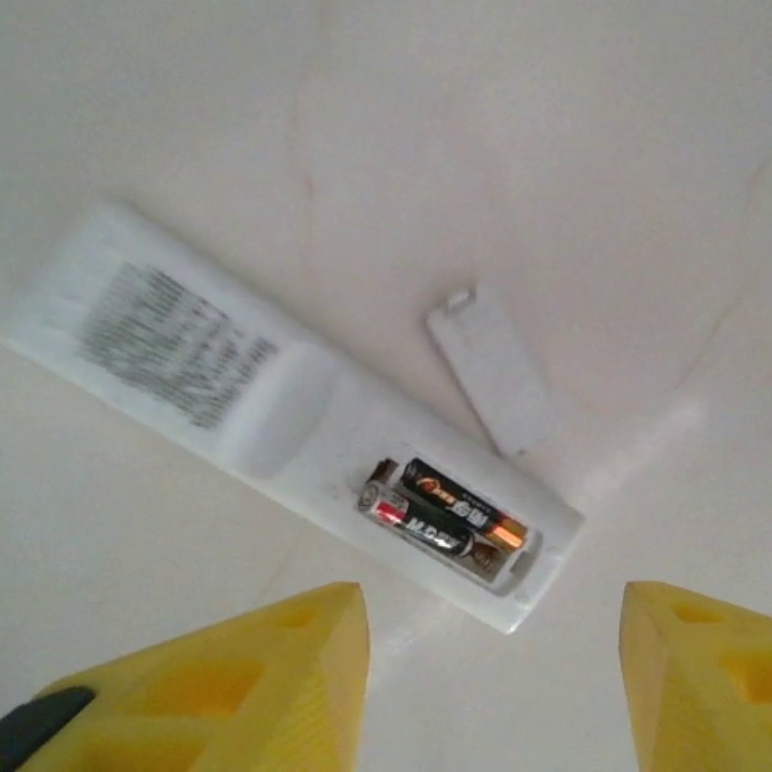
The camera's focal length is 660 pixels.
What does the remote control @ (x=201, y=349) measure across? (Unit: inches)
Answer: 1.8 in
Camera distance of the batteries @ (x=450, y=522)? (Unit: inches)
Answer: 8.2 in
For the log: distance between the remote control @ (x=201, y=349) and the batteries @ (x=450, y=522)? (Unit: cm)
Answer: 9.1 cm
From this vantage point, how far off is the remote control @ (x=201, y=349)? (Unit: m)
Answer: 0.181 m
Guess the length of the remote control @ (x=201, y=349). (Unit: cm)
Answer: 17.5 cm
